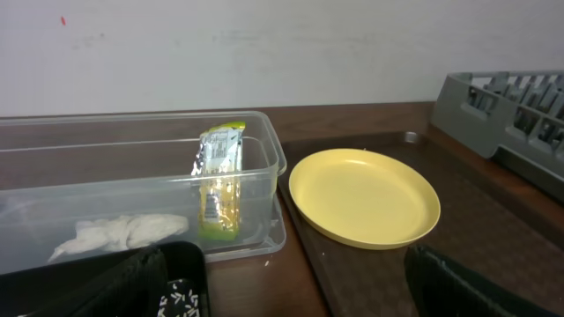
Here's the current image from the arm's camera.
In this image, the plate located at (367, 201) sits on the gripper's right.
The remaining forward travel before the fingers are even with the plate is twenty-three centimetres.
